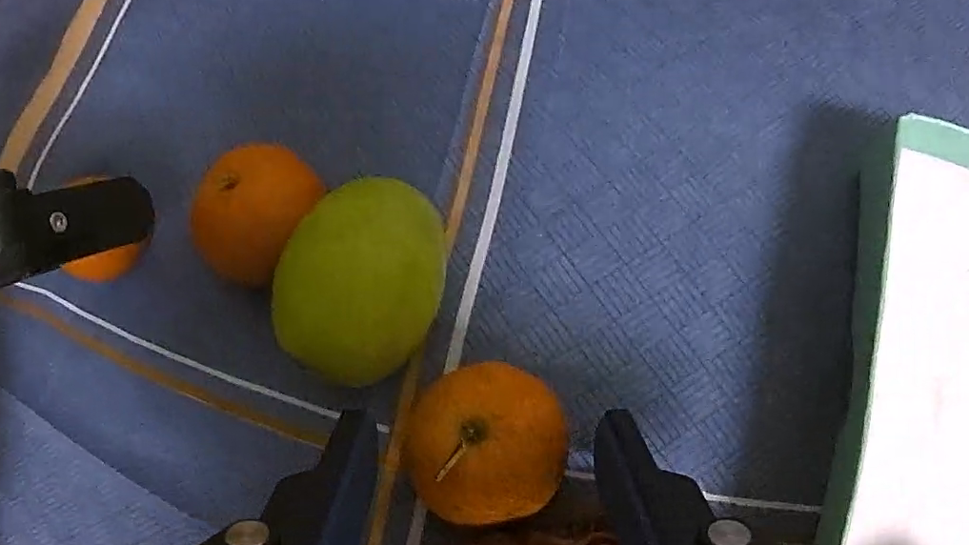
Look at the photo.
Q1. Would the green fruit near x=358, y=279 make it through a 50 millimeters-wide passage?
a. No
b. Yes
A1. b.

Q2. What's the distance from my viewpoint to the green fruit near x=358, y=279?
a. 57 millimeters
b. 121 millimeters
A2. b.

